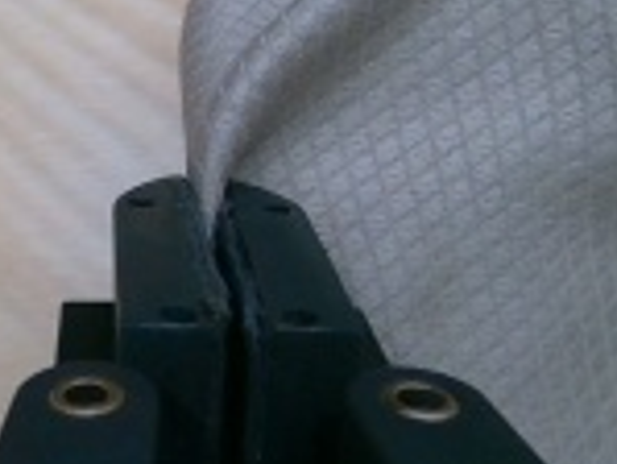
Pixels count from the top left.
Input: What distance separates pixel 453,200 from the camera? Report lengths in centimeters.
Output: 13.5 cm
Input: Determine whether pixel 31,176 or pixel 287,321 is closer to the camera.
Output: pixel 287,321
Input: What is the range offset of pixel 569,105 behind pixel 258,217? Report lengths in centimeters.
Output: 3.8 cm
Input: Please tell me the depth of pixel 556,287 as seen from the camera. Report lengths in centimeters.
Output: 13.6 cm
Input: Checking: how far is pixel 569,105 from pixel 287,321? Report lengths in centimeters.
Output: 7.5 cm
Input: What's the depth to pixel 548,10? Report lengths in centimeters.
Output: 14.2 cm
